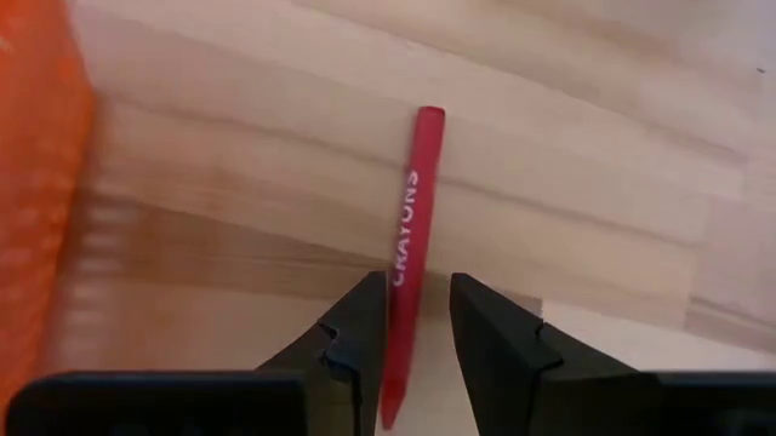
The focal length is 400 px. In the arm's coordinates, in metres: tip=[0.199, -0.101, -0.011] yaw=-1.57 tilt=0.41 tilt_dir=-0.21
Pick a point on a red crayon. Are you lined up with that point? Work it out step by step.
Red crayon: pixel (417, 199)
Where the gripper would land: (423, 286)
Gap right in the picture ~ -0.001 m
Gap up in the picture ~ 0.025 m
Picture right, in the arm's axes = (cos(yaw), sin(yaw)) = (cos(-1.57), sin(-1.57)) = (0.001, -1.000)
Picture up, in the arm's axes = (-sin(yaw), cos(yaw)) = (1.000, 0.001)
Move = gap right * picture right + gap up * picture up = -0.001 * (0.001, -1.000) + 0.025 * (1.000, 0.001) = (0.025, 0.001) m
New position = tip + move = (0.199, -0.101) + (0.025, 0.001) = (0.224, -0.100) m
Distance to move = sqrt(0.025**2 + 0.001**2) = 0.025 m
Lined up (within 0.02 m)? 0.025 >= 0.02, so no
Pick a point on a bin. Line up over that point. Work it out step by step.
Bin: pixel (35, 182)
Where the gripper would land: (423, 286)
Gap right in the picture ~ -0.087 m
Gap up in the picture ~ 0.025 m
Picture right, in the arm's axes = (cos(yaw), sin(yaw)) = (cos(-1.57), sin(-1.57)) = (0.001, -1.000)
Picture up, in the arm's axes = (-sin(yaw), cos(yaw)) = (1.000, 0.001)
Move = gap right * picture right + gap up * picture up = -0.087 * (0.001, -1.000) + 0.025 * (1.000, 0.001) = (0.025, 0.087) m
New position = tip + move = (0.199, -0.101) + (0.025, 0.087) = (0.224, -0.014) m
Distance to move = sqrt(0.025**2 + 0.087**2) = 0.091 m
Lined up to begin with (within 0.02 m)? 0.091 >= 0.02, so no
